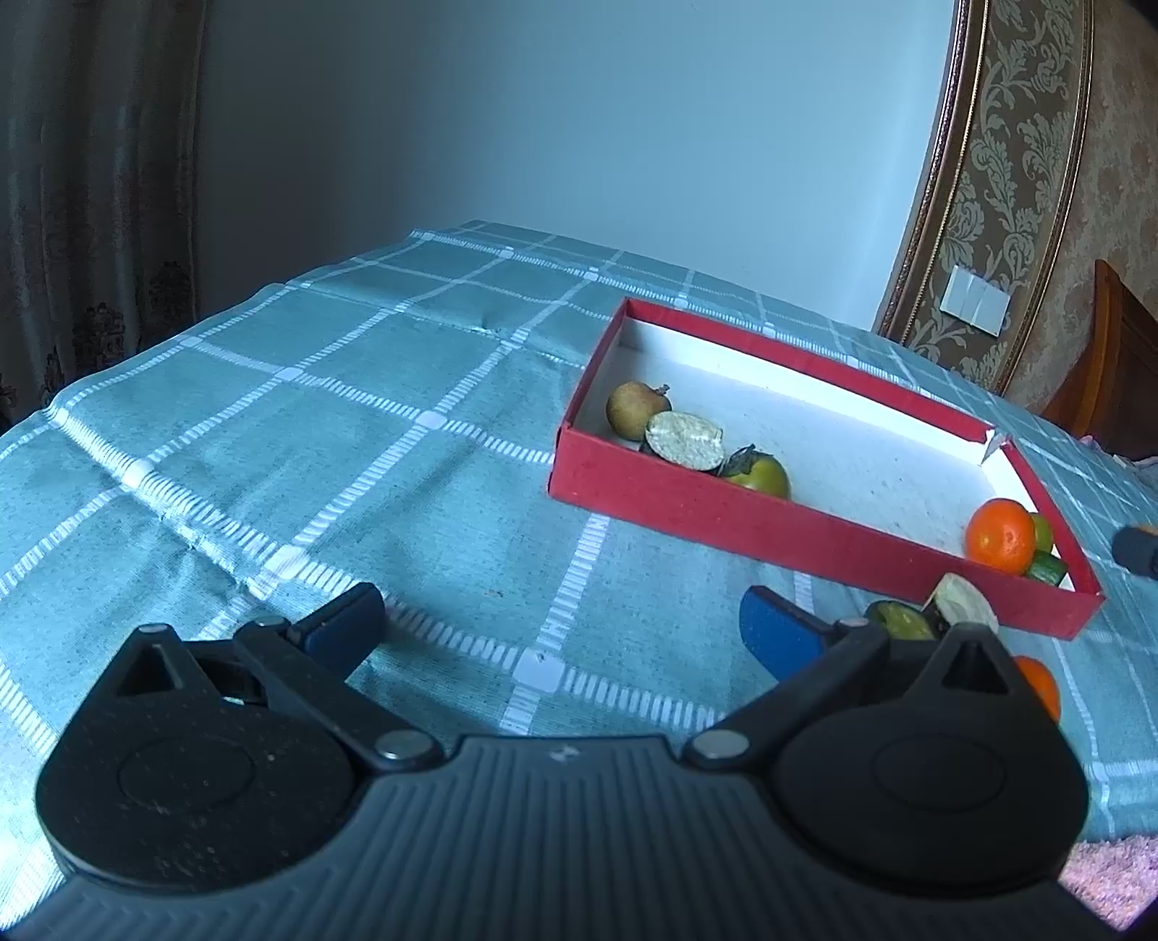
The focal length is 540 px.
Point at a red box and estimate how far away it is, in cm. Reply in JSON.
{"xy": [890, 478], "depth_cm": 29.2}
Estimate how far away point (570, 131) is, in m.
0.72
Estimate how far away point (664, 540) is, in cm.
21.4
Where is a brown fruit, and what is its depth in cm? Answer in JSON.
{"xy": [633, 403], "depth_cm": 25.2}
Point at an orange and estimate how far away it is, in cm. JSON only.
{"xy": [999, 534], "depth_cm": 20.8}
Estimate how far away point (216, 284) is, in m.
0.82
